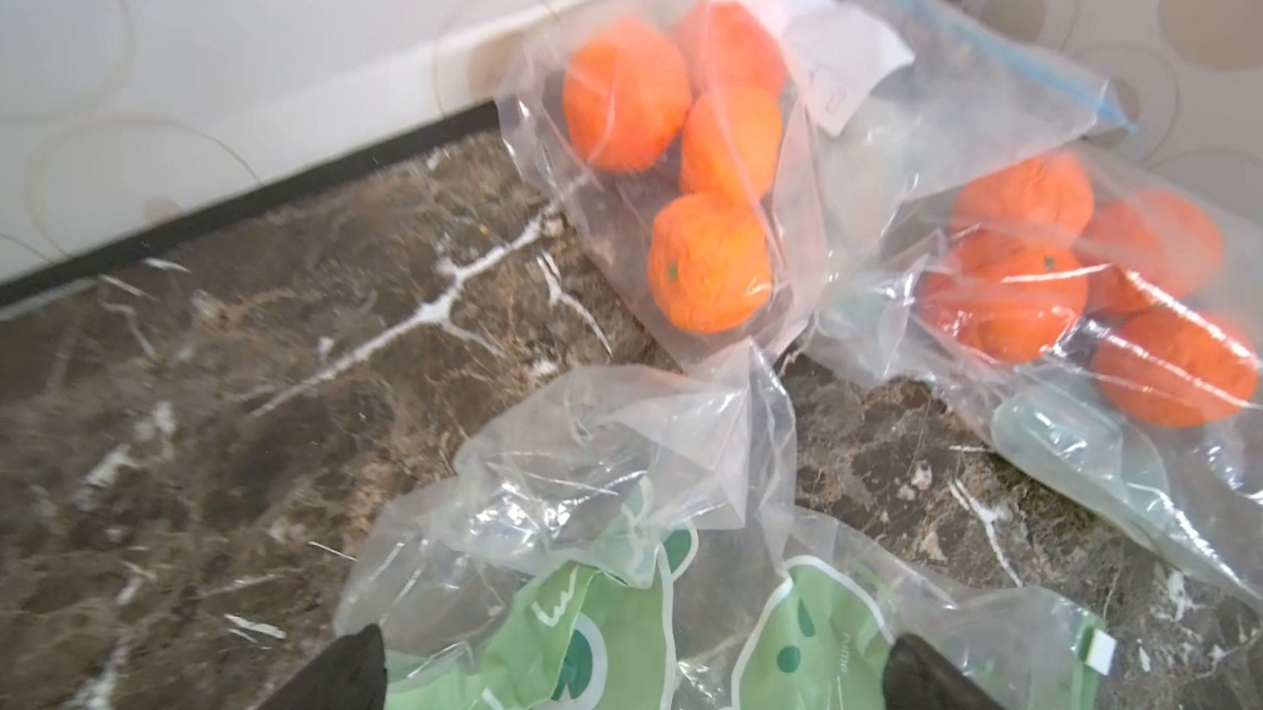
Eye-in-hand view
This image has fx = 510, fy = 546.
**In a right-to-left scan of the image, is the bag located at x=1080, y=299 met after or before the midpoint?**
Before.

**If the camera swivels sideways, in which direction, right or left, is the bag located at x=1080, y=299 lost before it is ever centred?**
Left.

